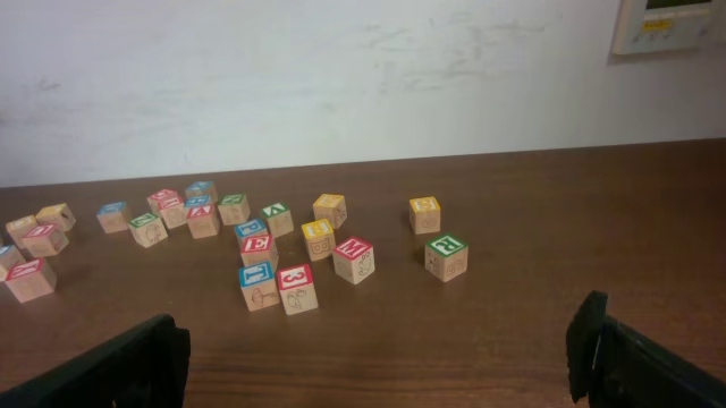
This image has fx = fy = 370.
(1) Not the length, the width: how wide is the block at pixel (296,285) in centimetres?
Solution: 3.0 centimetres
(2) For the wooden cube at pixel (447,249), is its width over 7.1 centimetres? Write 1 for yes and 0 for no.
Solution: 0
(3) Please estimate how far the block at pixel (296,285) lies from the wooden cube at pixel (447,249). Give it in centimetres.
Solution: 14.3 centimetres
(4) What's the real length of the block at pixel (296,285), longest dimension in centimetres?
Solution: 4.2 centimetres
